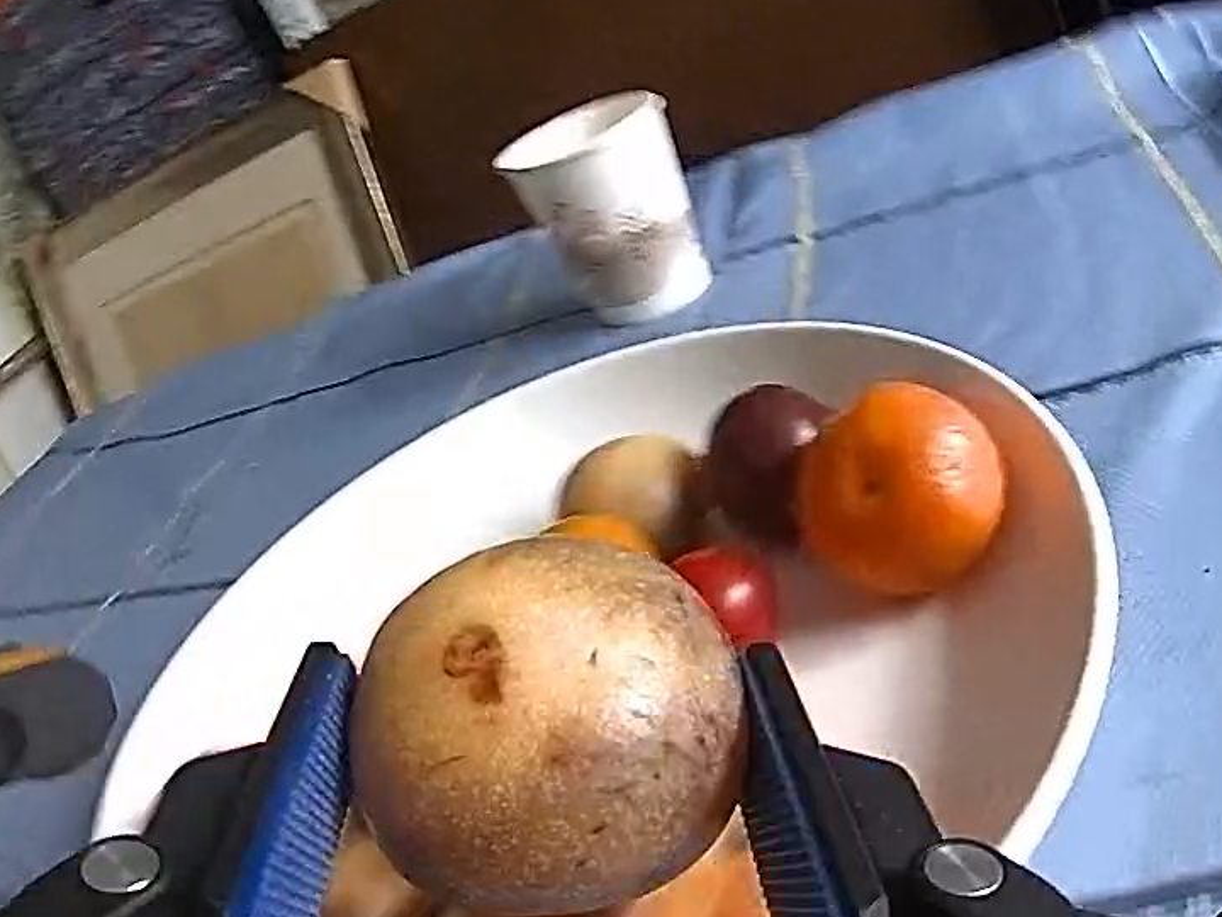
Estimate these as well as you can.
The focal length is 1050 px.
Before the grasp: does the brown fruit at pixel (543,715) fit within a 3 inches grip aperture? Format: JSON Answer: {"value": true}
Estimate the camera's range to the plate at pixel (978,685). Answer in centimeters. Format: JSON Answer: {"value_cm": 19.9}
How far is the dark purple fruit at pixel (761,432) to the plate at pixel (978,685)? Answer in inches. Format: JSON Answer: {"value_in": 3.4}
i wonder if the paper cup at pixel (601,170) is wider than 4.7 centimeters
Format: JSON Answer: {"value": true}
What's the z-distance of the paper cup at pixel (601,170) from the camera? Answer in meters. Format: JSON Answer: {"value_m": 0.416}
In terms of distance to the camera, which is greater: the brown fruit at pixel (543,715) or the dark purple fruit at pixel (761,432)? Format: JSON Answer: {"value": "dark purple fruit"}
